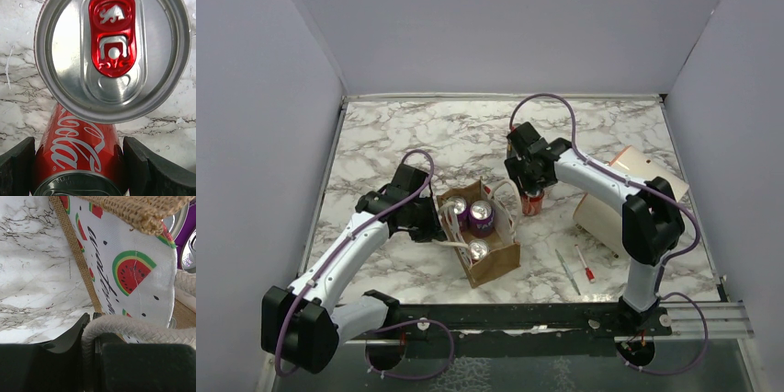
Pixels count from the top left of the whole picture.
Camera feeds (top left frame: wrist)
1. Q: how far are the fingertips from the red cola can at (78, 161)? Answer in a sentence.
Distance from the claw tips to the red cola can at (78, 161) is estimated at 0.042 meters.
